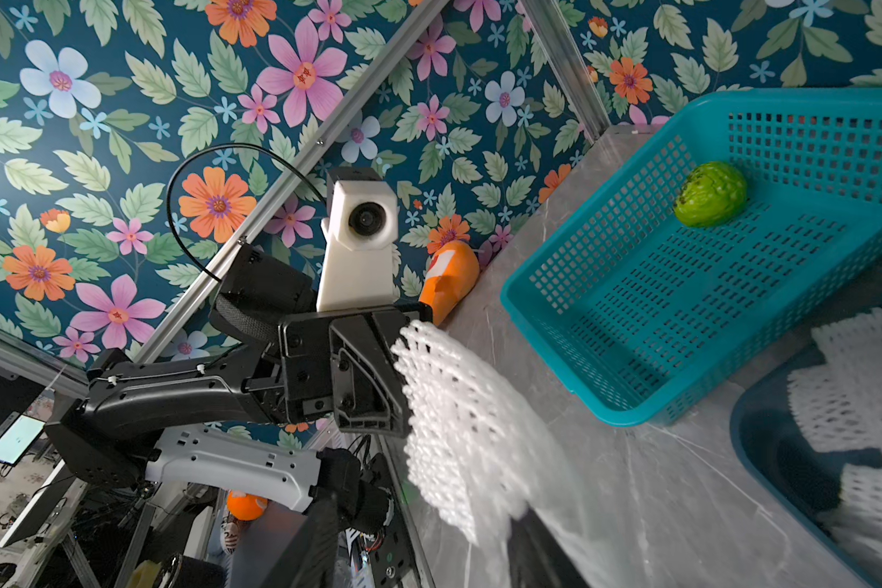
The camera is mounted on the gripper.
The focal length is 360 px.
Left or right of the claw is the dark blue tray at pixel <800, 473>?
Right
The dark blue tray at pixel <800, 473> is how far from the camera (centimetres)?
Around 29.3 cm
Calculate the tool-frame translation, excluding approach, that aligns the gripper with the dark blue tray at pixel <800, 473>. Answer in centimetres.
Right: 31.5 cm; down: 15.2 cm
